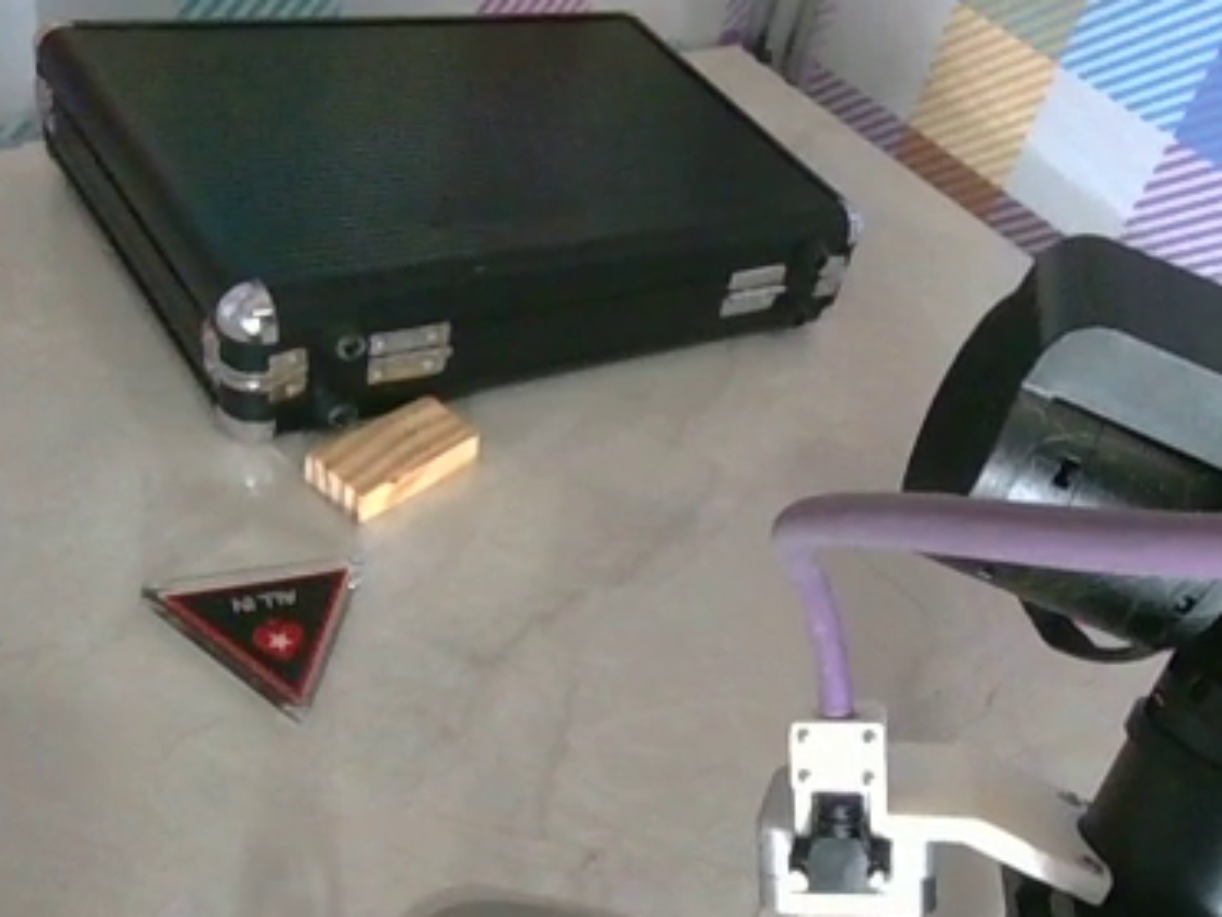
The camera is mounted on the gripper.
**Question:** Of right or left, which half of the picture lacks the part of the black case at <405, 149>?
**Answer:** right

**Question:** Should a claim that the black case at <405, 149> takes up more space than the block at <389, 455> be corrected?
**Answer:** no

**Question:** If I'm setting the block at <389, 455> down, will it need more room than the black case at <405, 149>?
**Answer:** no

